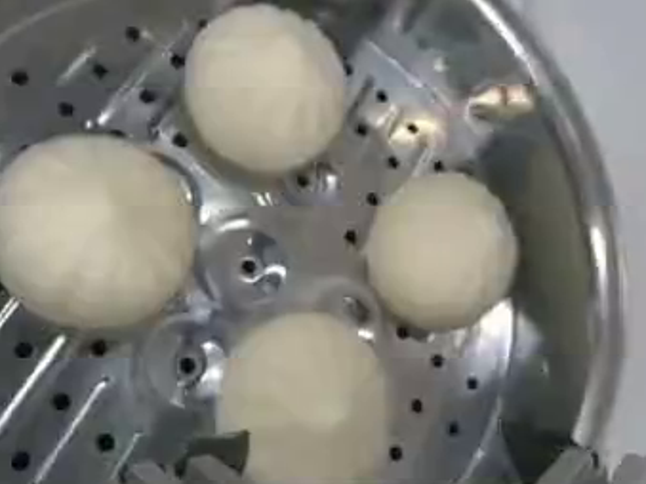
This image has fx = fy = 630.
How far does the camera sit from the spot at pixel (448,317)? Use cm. 27.8
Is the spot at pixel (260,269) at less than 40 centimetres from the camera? yes
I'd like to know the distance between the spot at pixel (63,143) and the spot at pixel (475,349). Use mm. 201
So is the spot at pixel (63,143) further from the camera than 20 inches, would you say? no
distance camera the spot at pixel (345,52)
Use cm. 32.5
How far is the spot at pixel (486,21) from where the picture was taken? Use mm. 297
